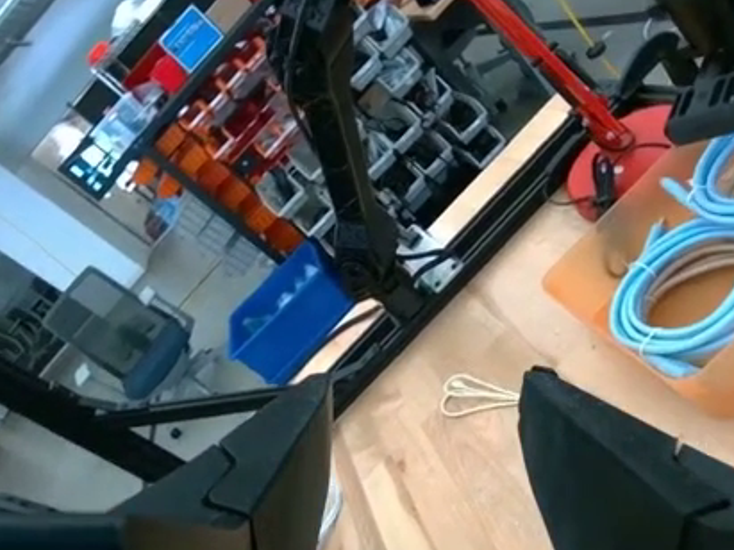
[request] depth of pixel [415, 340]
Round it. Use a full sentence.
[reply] The range from the camera to pixel [415, 340] is 74 cm.
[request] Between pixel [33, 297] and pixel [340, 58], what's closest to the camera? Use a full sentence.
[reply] Of pixel [33, 297] and pixel [340, 58], the one in front from the camera's view is pixel [340, 58].
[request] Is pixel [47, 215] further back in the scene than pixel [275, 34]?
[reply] Yes.
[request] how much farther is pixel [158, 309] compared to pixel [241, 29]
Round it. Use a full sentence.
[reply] The additional distance from the camera to pixel [158, 309], beyond pixel [241, 29], is 146 cm.
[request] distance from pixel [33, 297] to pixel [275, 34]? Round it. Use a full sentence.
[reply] Between pixel [33, 297] and pixel [275, 34], the distance is 537 cm.
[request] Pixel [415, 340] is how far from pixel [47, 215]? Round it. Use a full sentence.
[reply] The distance of pixel [47, 215] from pixel [415, 340] is about 512 cm.
